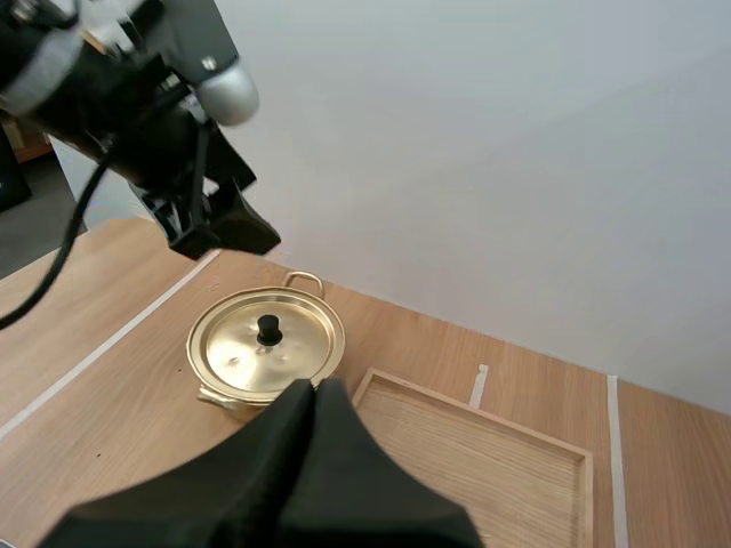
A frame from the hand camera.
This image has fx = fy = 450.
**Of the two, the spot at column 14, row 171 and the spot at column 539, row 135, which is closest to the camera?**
the spot at column 539, row 135

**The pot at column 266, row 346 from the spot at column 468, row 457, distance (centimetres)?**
around 24.5 cm

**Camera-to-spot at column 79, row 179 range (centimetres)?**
around 76.5 cm

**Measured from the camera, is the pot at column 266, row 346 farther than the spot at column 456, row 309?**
nope

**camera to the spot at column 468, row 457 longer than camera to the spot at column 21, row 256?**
nope

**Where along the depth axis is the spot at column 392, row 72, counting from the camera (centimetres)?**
around 46.8 cm

